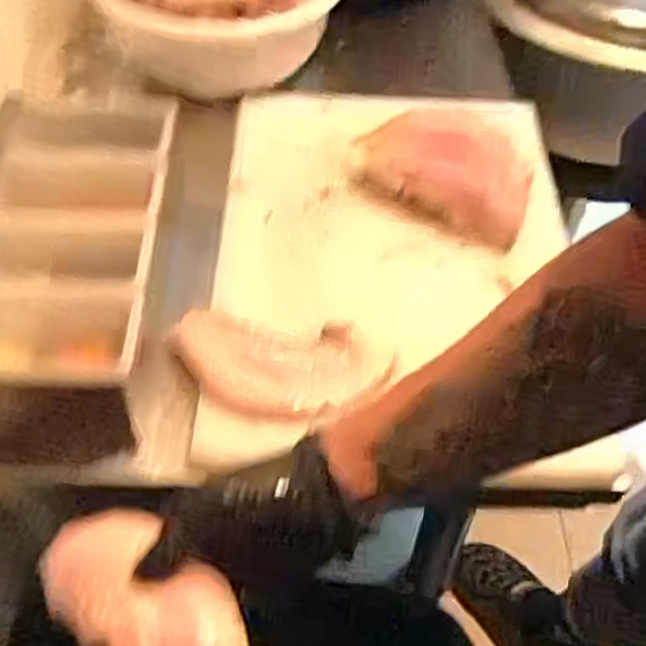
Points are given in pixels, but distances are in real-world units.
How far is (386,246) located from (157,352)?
22.1 centimetres

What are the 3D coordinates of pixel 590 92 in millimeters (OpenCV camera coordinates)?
(310, -266, 929)

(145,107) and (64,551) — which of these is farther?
(145,107)

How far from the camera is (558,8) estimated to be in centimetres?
93.4

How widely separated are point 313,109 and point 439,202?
0.725ft

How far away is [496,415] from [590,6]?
2.336ft

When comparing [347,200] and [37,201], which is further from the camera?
[347,200]

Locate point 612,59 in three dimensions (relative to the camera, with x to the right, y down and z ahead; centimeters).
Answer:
(32.8, -29.6, 91.1)

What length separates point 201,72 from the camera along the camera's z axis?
2.590 feet

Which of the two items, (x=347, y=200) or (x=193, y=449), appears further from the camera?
(x=347, y=200)

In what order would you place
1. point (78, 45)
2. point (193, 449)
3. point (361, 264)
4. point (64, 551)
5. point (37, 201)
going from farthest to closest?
point (78, 45) > point (361, 264) > point (37, 201) > point (193, 449) > point (64, 551)

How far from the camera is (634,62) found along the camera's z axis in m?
0.906

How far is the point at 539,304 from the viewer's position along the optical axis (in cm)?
37.7

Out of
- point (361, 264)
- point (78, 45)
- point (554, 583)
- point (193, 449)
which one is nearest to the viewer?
point (193, 449)

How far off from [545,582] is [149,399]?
851 mm

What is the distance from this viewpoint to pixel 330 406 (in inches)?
21.21

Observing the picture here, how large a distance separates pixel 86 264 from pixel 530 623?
938mm

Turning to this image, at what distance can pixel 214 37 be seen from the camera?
2.495 ft

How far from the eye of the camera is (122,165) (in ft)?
1.996

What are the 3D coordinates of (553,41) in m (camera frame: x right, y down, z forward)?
(0.263, -0.320, 0.918)

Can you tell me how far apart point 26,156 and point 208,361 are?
0.217 metres

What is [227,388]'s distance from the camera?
0.546m

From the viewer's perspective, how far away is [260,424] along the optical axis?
0.535m
